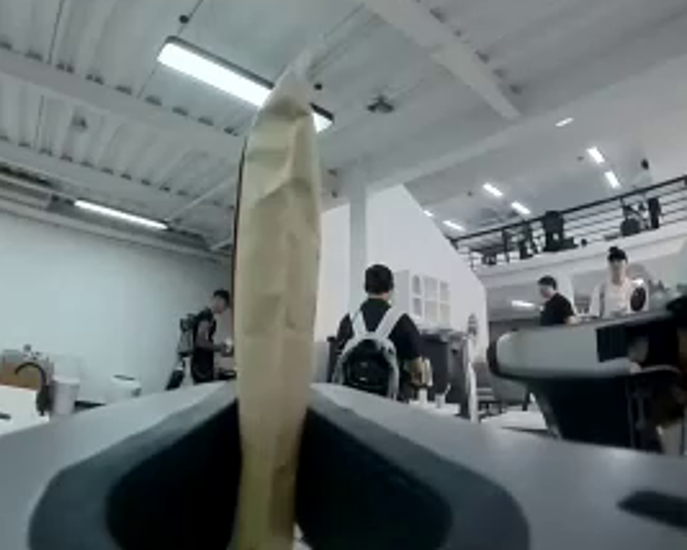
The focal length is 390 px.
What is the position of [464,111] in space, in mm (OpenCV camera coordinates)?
(996, -1255, 2906)

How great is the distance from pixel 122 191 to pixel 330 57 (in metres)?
3.125

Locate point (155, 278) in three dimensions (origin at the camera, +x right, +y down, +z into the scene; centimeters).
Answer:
(-244.0, 11.1, 473.2)

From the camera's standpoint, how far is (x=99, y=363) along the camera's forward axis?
164.28 inches

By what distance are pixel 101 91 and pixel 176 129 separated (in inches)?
26.63

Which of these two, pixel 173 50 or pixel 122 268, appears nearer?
pixel 173 50

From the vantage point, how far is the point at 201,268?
5233 mm

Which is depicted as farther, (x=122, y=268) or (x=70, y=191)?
(x=122, y=268)

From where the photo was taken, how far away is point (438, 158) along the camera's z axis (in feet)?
10.276

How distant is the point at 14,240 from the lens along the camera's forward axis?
137.78 inches

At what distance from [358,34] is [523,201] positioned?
409.4 centimetres

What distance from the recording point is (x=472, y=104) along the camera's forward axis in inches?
110.04

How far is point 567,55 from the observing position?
223.2 cm

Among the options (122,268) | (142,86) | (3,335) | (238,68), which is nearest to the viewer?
(238,68)

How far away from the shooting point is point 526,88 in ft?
8.419

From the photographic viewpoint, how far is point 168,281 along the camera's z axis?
4.853 meters

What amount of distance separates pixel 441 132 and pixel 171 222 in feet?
11.238
